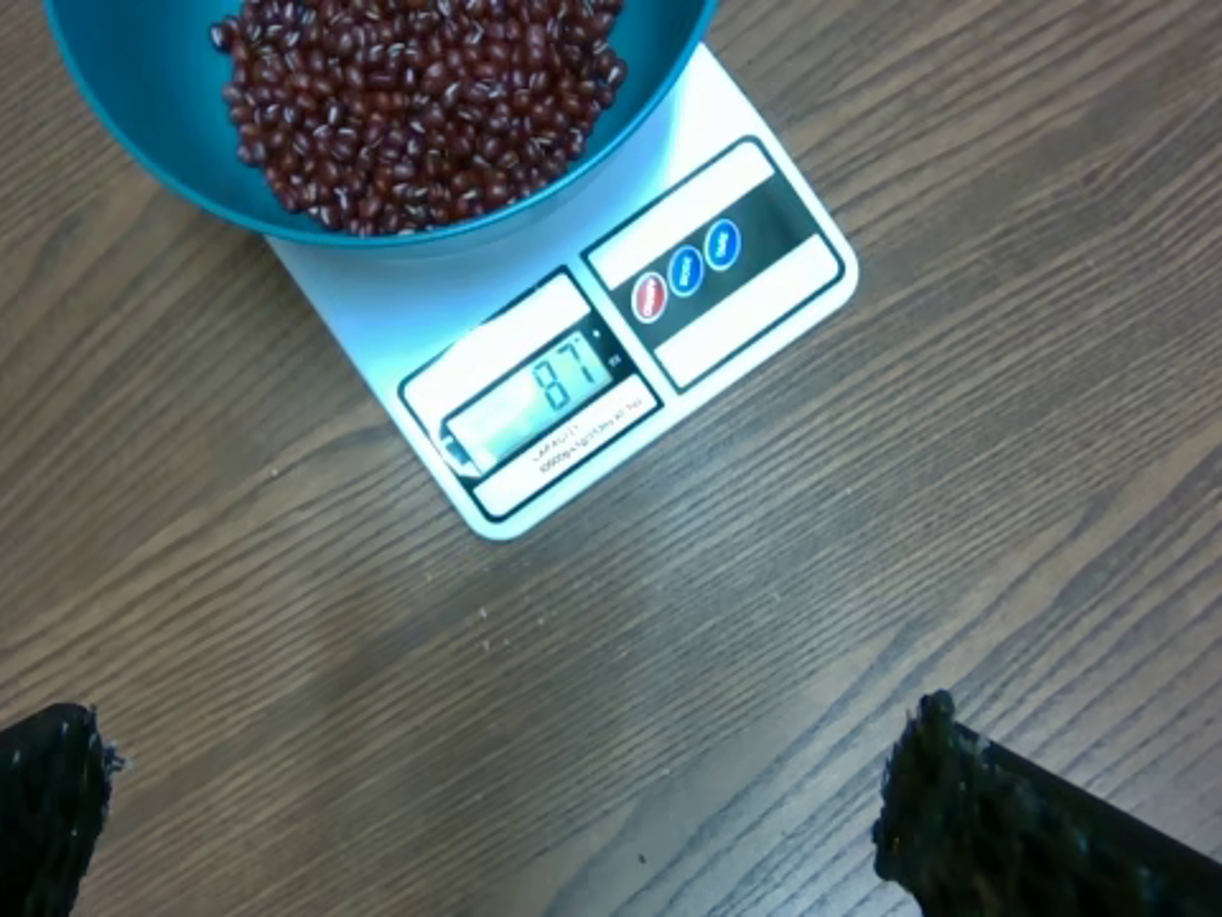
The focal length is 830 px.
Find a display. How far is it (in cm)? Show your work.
Position in the image: (566, 378)
Edge pixels: (466, 447), (597, 354)
Size in the image = sqrt((597 - 466)**2 + (447 - 354)**2) = 161 px
Actual size ~ 5.2 cm
Distance from the camera = focal length * actual size / size in the image = 830 * 5.2 / 161 = 26.8 cm
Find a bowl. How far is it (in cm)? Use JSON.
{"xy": [146, 64], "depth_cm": 22.6}
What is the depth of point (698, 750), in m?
0.275
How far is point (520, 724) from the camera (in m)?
0.279
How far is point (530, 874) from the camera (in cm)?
27.6
